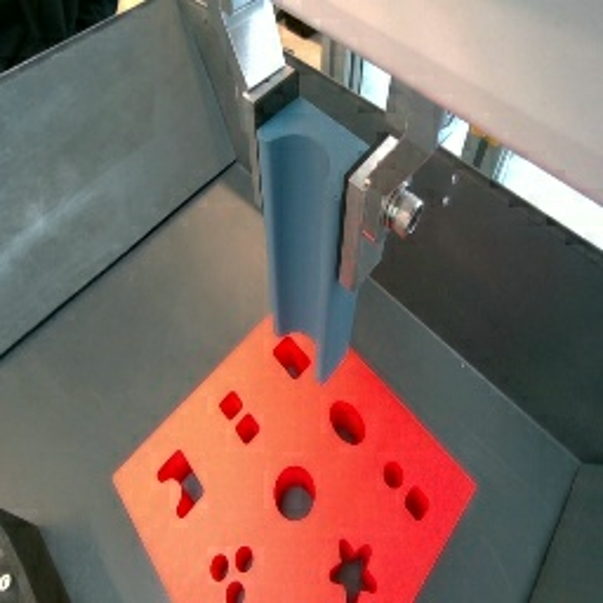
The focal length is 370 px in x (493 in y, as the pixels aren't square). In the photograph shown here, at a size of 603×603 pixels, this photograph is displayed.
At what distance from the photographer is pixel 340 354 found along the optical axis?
18.0 centimetres

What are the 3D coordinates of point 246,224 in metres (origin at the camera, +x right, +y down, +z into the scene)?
(-0.069, -0.081, 0.520)

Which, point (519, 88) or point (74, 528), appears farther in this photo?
point (74, 528)

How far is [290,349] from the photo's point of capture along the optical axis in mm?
389

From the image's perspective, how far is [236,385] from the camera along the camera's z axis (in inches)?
14.15

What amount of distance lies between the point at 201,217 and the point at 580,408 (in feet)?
1.552

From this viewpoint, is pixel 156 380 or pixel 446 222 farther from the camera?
pixel 156 380

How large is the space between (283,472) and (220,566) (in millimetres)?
76

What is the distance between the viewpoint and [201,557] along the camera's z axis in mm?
293

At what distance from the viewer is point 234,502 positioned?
31.1 centimetres

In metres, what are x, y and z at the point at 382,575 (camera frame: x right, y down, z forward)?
(0.069, 0.161, 0.284)

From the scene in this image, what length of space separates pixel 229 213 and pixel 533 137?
0.490 m

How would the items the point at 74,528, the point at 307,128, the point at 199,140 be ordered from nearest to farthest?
the point at 307,128 → the point at 74,528 → the point at 199,140

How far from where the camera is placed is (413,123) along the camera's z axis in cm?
10.1

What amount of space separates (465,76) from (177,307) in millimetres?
430

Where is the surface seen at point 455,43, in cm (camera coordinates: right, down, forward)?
(3.2, -3.8, 7.1)

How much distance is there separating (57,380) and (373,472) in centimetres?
35.9

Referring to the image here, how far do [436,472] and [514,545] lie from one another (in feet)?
0.323

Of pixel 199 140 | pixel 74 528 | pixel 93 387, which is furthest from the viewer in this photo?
pixel 199 140

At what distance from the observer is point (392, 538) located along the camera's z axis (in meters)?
0.296

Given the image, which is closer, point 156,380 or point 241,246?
point 156,380

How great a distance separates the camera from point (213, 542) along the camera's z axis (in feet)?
0.976

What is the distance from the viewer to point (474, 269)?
352 millimetres
